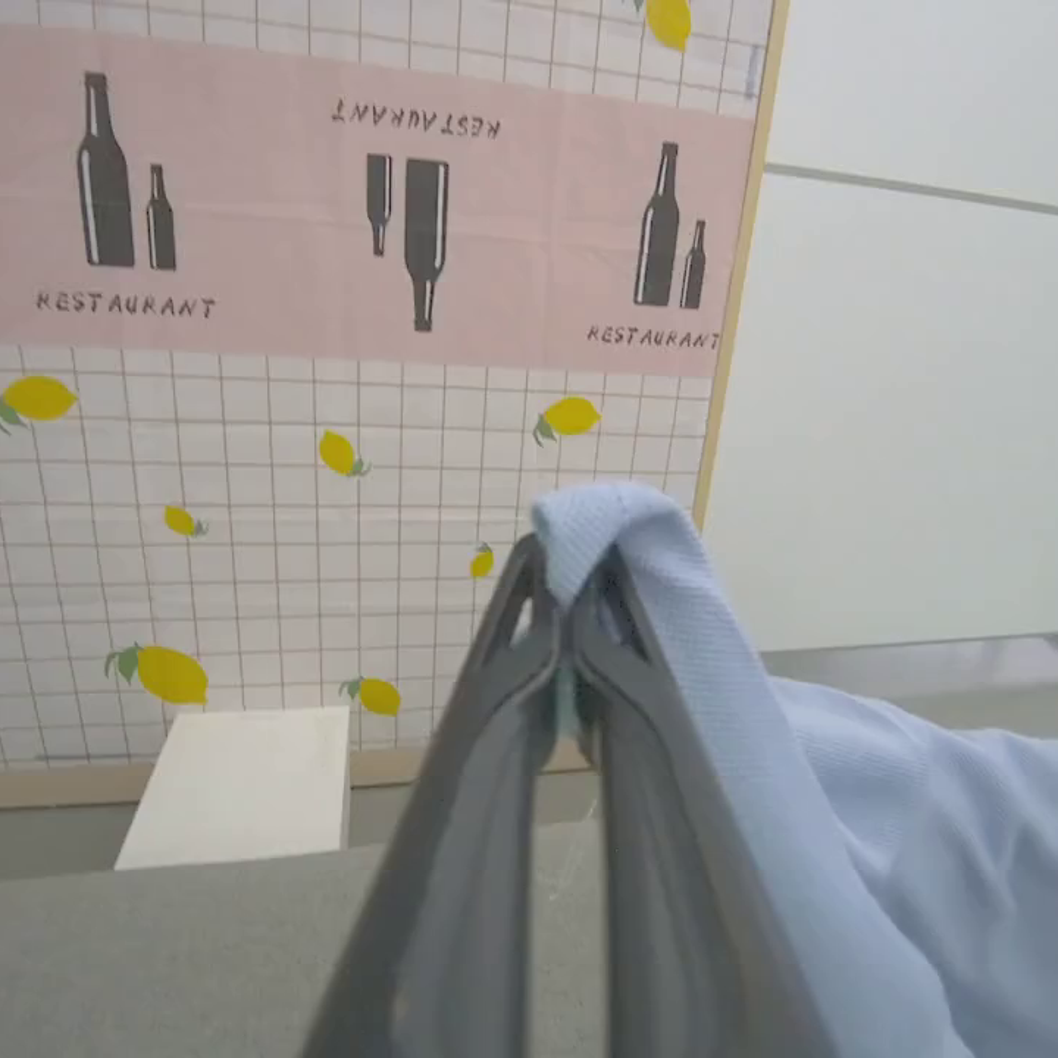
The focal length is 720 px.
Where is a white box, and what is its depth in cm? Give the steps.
Position in the image: (238, 785)
Edge pixels: (146, 790), (350, 782)
Size in pixels = √((350 - 146)² + (790 - 782)²) = 204 px
Actual size ≈ 22.8 cm
Distance from the camera = focal length · actual size / size in pixels = 720 · 22.8 / 204 = 80.5 cm
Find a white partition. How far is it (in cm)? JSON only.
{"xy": [994, 366], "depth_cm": 121.0}
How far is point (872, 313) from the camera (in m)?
1.124
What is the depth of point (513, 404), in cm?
86.9
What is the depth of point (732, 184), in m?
0.837
